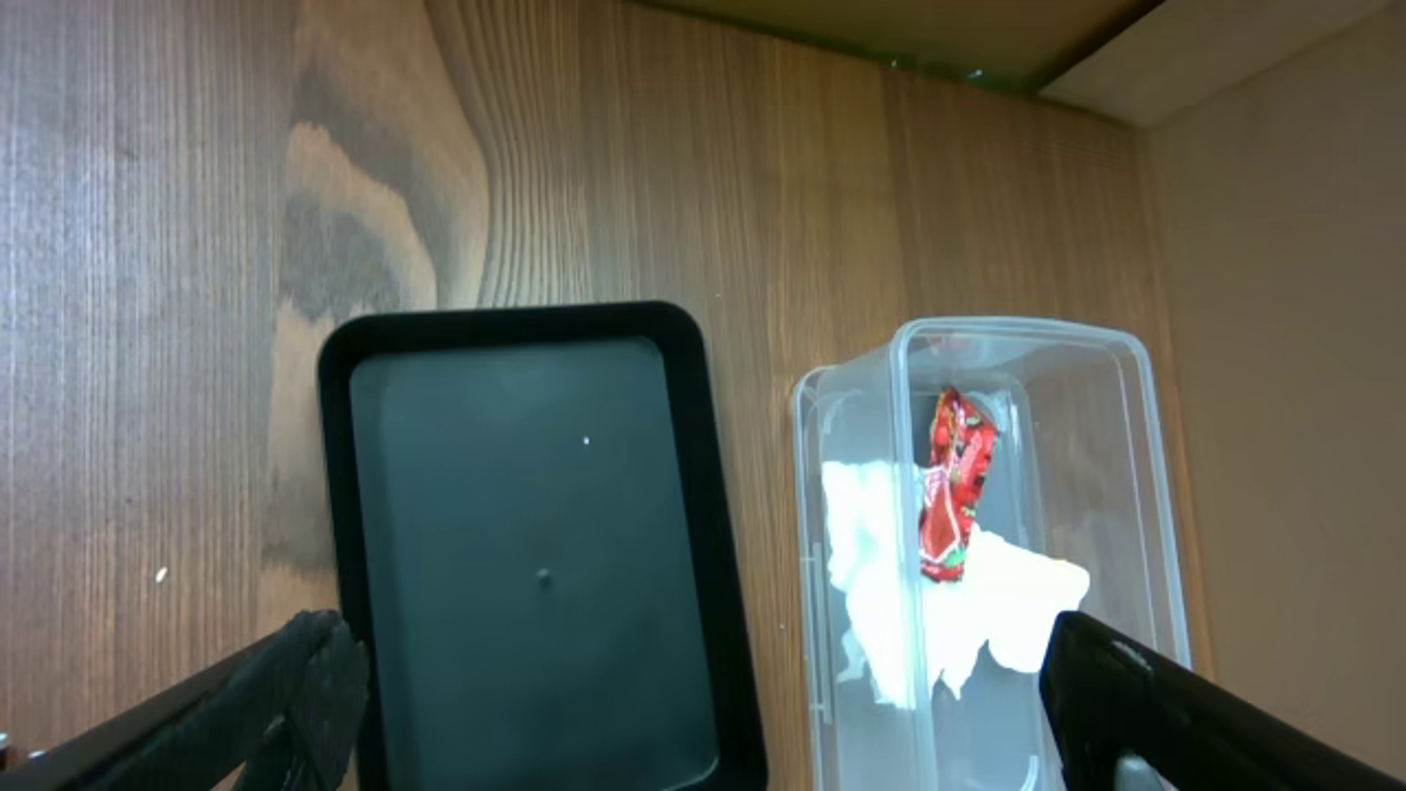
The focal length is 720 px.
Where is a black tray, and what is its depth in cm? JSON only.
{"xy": [534, 530], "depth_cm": 37.4}
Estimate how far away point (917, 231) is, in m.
0.502
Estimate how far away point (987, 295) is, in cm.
51.8
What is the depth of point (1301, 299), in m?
0.496
